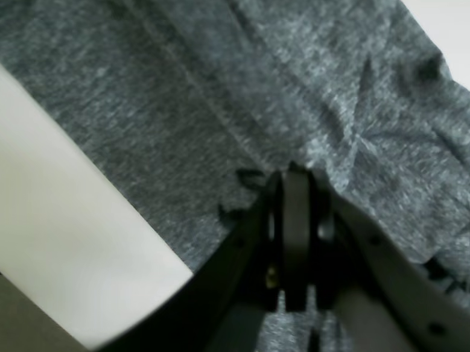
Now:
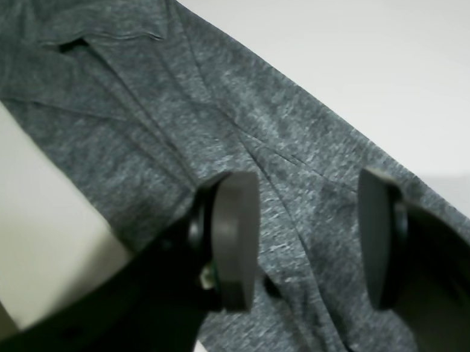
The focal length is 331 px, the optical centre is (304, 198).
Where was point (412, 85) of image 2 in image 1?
out of view
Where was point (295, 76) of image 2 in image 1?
out of view
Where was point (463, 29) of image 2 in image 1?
out of view
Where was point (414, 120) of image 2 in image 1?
out of view
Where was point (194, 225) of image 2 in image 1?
on the gripper
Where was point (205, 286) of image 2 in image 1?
on the gripper
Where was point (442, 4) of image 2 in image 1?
out of view
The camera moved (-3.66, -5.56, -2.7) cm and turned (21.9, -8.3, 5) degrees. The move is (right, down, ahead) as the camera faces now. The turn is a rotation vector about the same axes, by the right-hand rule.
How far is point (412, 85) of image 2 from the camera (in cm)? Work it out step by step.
In image 1: out of view, so can't triangulate
Depth by eye ≈ 25.1 cm
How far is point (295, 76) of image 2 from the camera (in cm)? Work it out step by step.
In image 1: out of view, so can't triangulate
Depth by eye ≈ 27.2 cm
